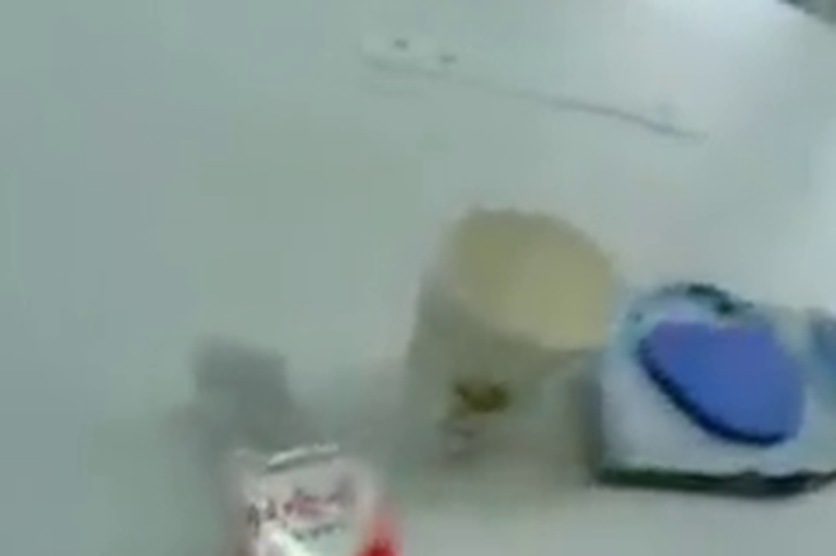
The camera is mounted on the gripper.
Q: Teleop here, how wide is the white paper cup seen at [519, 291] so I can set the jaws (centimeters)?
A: 5.5 cm
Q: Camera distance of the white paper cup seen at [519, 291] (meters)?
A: 0.250 m
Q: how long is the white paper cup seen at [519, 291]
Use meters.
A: 0.091 m
